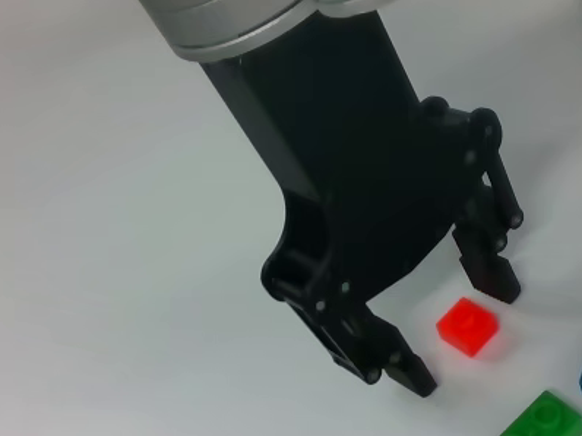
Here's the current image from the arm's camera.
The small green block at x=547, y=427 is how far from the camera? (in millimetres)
About 283 mm.

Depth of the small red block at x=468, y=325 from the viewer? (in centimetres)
About 32.0 cm.

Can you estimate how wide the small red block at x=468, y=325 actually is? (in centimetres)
About 1.8 cm.

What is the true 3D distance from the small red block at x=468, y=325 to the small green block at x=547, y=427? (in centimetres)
About 5.1 cm.

